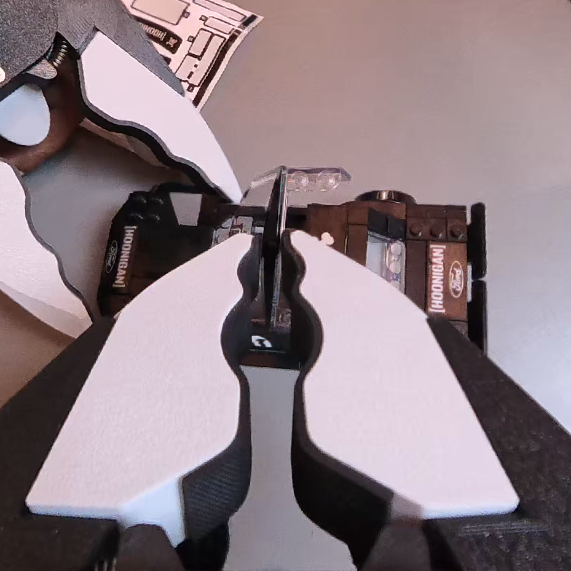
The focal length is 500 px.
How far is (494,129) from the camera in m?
0.240

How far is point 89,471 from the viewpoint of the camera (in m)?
0.068

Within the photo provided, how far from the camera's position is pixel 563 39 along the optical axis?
0.248 metres

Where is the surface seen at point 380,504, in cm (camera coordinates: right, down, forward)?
(1.2, 2.9, 6.6)

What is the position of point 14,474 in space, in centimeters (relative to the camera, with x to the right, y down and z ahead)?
(-3.7, 2.6, 6.7)

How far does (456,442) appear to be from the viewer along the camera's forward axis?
7.3cm

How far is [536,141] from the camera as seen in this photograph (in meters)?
0.236

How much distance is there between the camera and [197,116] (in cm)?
20.8

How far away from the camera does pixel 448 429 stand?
0.246 feet

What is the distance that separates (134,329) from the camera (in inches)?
3.65

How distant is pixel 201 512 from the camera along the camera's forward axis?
0.234ft
